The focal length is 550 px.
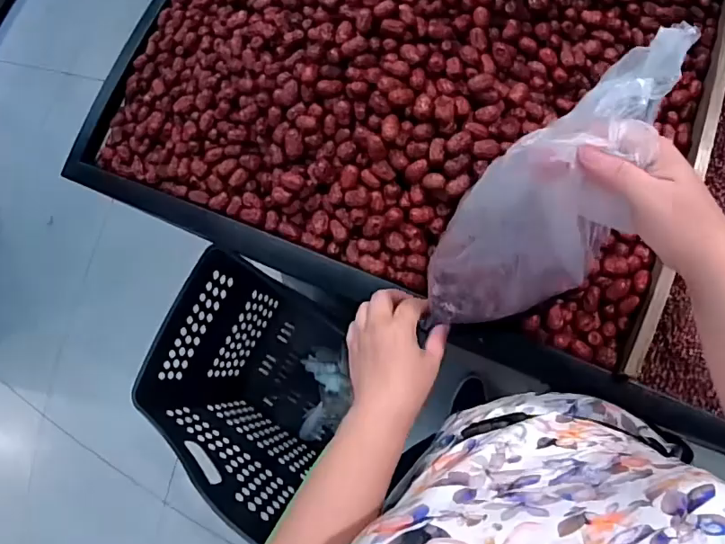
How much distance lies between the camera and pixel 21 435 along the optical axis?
6.170 feet

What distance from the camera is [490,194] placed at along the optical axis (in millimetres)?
377

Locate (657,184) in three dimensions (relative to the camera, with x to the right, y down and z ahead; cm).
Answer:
(16.4, -5.2, 27.6)

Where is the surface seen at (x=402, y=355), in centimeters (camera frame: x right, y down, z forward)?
(3.4, 7.1, 46.8)

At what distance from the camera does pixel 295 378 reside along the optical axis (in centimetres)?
140.4

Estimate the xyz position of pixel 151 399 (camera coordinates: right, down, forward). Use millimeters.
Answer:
(-453, 260, 1090)

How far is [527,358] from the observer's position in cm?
53.3

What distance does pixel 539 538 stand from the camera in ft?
0.841

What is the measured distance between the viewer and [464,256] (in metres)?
0.460

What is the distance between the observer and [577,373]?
0.514 metres

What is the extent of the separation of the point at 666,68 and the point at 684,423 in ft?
1.335

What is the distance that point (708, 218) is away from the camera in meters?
0.270

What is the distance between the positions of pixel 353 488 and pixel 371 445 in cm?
3.9

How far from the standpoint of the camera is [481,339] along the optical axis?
536 mm
